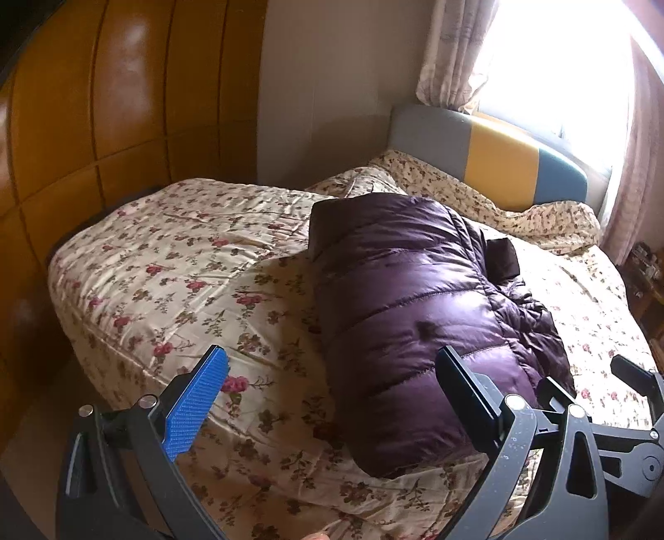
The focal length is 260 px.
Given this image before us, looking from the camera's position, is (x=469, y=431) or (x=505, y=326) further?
(x=505, y=326)

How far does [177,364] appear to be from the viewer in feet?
0.724

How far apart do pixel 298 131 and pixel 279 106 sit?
0.230 m

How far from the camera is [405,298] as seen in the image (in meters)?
0.196

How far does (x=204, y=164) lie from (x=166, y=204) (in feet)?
2.757

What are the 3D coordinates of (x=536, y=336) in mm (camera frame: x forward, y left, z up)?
(174, -184, -53)

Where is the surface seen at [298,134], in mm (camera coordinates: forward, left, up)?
(1469, 224, 917)

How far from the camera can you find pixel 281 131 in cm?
149.1

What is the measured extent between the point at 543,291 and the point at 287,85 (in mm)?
1709

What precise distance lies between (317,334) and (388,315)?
109mm

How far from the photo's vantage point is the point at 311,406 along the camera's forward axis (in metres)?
0.207

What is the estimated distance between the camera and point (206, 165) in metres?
1.238

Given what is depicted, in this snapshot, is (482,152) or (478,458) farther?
(482,152)

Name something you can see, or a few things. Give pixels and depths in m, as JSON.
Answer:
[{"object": "purple puffer jacket", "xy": [419, 316], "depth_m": 0.179}, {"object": "floral bedspread", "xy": [174, 270], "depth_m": 0.349}]

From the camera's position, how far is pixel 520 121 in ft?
3.153

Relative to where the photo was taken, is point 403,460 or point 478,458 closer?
point 403,460

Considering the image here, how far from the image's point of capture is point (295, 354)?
0.819ft

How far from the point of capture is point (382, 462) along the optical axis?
0.115 metres
